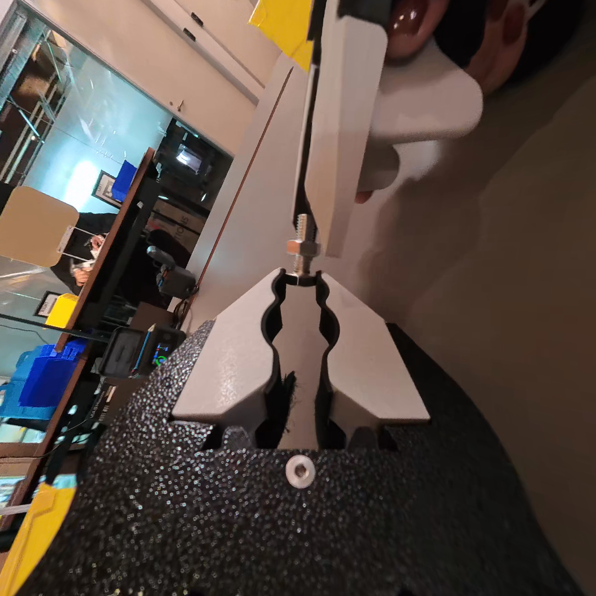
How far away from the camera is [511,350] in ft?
0.31

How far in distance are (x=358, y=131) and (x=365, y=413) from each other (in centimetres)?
8.2

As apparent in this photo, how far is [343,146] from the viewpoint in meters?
0.08

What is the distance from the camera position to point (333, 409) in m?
0.07

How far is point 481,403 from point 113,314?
2.50 meters

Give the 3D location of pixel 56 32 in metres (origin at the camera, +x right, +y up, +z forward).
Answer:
(-2.588, 2.840, 2.674)

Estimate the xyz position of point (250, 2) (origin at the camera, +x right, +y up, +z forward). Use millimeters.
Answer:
(-695, 4330, 3670)

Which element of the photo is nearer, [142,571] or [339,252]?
[142,571]

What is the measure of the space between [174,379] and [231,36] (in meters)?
5.21

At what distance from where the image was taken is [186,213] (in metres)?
3.75

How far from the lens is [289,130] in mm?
373

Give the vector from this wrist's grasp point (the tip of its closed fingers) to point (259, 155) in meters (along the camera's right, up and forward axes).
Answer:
(-0.071, 0.243, 0.301)

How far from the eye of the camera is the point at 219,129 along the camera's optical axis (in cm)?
368.3

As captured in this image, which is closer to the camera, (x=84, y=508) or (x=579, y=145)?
(x=84, y=508)

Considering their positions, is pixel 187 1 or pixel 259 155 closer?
pixel 259 155

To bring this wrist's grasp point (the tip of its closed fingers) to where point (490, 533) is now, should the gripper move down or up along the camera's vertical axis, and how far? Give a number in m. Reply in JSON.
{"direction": "down", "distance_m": 0.055}

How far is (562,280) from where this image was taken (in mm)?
89

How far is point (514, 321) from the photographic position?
0.10 metres

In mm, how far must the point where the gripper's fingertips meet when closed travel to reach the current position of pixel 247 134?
593

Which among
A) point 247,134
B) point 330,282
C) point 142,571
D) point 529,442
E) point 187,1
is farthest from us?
point 187,1

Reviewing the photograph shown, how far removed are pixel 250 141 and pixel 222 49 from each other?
4407mm

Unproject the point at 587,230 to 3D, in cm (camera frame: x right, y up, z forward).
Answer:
(10.3, 2.4, 8.9)

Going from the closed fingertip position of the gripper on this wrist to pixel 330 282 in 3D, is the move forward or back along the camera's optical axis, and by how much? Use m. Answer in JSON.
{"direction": "back", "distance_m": 0.033}

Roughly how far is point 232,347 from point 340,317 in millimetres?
41

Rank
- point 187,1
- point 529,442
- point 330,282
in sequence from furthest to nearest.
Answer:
point 187,1 → point 330,282 → point 529,442

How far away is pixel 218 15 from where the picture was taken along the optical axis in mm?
3447
